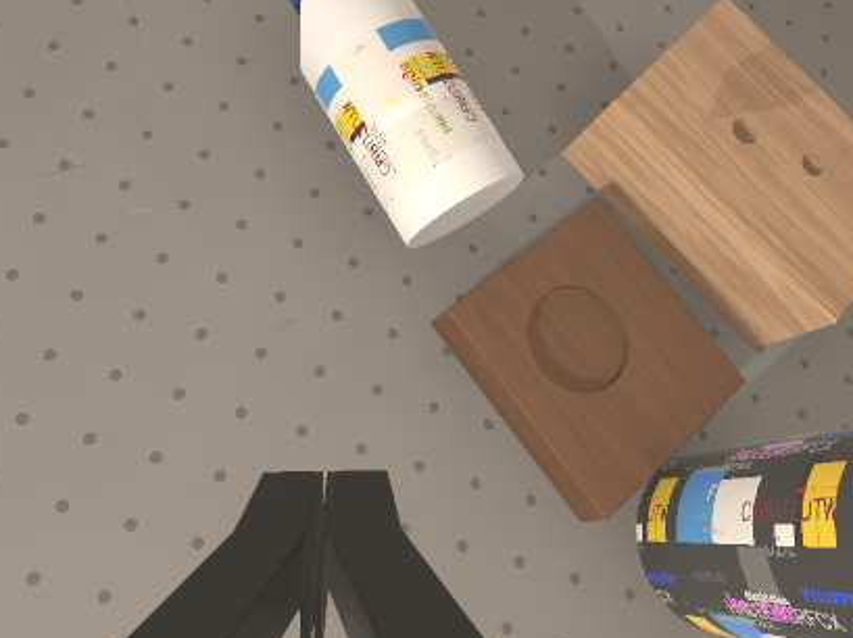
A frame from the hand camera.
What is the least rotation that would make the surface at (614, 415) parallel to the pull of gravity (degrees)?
90
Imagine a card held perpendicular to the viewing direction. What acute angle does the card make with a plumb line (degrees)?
69
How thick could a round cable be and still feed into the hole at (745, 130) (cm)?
1.2
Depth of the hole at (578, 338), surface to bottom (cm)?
0.4
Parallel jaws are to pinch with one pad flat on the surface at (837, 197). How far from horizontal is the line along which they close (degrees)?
90
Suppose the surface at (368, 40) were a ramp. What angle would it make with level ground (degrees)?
22
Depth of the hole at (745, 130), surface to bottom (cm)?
1.0
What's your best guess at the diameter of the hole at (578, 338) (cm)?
4.1
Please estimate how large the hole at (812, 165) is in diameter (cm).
0.9
